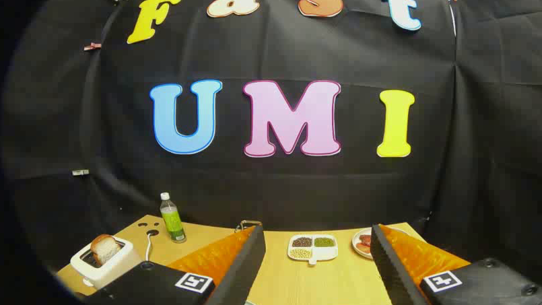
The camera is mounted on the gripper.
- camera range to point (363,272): 19.5 inches
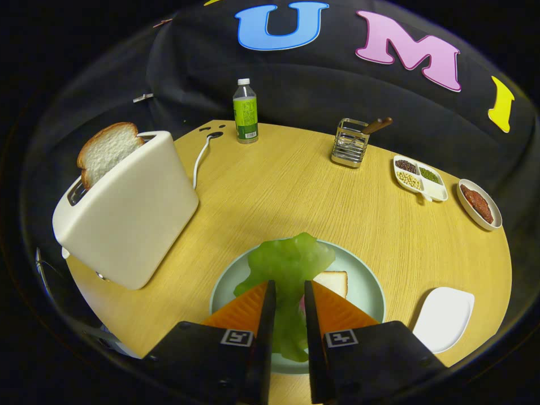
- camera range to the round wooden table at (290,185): 14.4 inches
